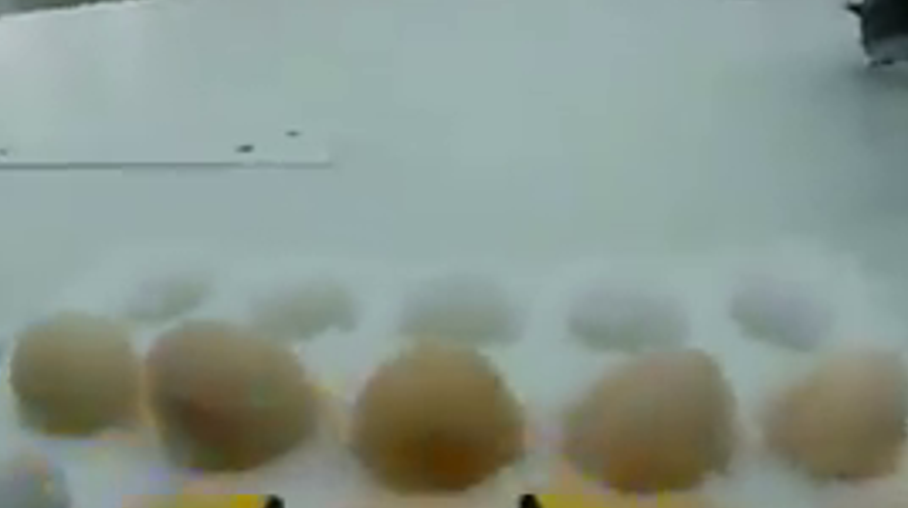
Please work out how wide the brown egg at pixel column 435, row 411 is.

4.0 cm.

